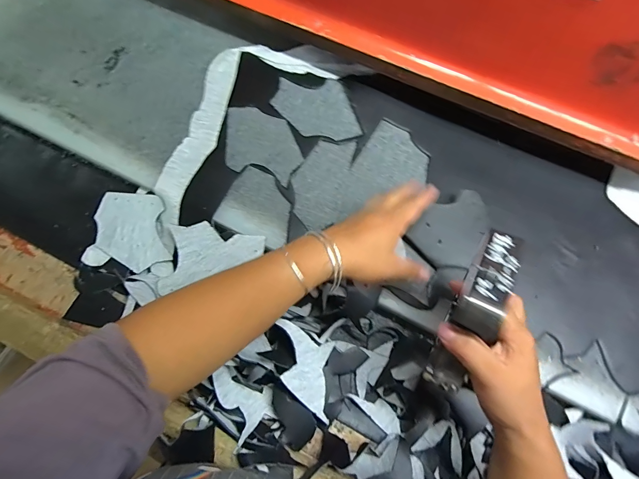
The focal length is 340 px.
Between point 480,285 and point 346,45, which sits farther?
point 346,45

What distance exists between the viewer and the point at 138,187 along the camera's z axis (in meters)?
0.479

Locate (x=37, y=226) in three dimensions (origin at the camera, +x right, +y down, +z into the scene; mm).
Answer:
(-385, -18, 464)

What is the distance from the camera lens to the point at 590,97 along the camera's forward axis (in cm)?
38.3

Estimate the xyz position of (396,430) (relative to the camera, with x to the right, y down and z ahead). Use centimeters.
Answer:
(9.0, 22.2, 39.5)

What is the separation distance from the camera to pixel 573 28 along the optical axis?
333 mm

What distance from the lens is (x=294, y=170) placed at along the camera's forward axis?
0.467 m

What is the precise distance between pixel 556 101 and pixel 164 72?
0.530 metres

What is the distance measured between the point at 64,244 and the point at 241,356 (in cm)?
29.8

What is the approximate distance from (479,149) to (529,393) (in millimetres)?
340

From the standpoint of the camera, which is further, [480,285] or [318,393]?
[318,393]

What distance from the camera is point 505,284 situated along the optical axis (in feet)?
0.930

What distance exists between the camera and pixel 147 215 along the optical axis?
0.465 m

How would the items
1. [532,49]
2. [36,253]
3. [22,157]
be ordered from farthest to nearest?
[22,157] > [36,253] > [532,49]

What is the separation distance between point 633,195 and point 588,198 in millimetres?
54

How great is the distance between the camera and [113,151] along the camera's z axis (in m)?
0.481

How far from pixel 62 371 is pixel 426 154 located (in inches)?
17.98

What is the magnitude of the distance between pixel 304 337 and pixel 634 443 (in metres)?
0.389

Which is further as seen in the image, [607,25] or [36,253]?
[36,253]

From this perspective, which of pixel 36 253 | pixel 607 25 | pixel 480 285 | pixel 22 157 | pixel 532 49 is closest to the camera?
pixel 480 285

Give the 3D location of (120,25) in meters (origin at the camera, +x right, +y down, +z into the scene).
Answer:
(-0.310, -0.334, 0.529)

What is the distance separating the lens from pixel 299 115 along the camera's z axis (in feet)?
1.611

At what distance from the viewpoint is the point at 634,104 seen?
36.8 cm
